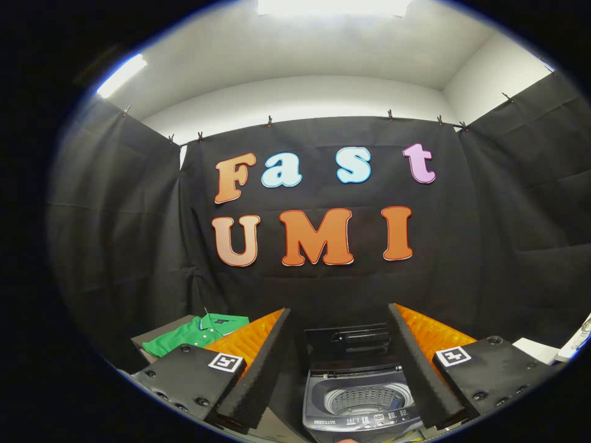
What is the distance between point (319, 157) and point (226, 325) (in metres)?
1.043

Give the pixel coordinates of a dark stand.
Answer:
(150, 336)

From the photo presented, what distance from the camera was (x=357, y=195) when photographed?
39.94 inches

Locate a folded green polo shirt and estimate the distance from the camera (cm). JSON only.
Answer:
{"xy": [194, 333], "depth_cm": 44.7}

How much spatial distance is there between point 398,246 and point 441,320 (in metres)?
0.646

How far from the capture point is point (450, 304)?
80.3 centimetres

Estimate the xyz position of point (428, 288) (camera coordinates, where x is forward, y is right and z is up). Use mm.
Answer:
(865, 721, -443)

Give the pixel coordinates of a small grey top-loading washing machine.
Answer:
[357, 412]

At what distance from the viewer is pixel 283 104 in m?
1.246

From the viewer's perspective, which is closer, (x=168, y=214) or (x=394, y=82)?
(x=168, y=214)

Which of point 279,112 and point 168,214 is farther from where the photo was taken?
point 279,112

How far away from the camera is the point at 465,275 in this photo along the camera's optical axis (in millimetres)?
801

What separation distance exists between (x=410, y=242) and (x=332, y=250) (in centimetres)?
42.9

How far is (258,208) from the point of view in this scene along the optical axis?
109.3 centimetres

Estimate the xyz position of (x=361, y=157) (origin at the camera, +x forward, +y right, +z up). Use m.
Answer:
(1.043, 0.362, 0.430)

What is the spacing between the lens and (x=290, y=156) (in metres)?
1.117

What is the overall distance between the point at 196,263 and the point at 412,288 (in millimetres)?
1297

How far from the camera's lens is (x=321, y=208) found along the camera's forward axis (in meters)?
1.039

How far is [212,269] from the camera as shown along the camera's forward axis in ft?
3.716
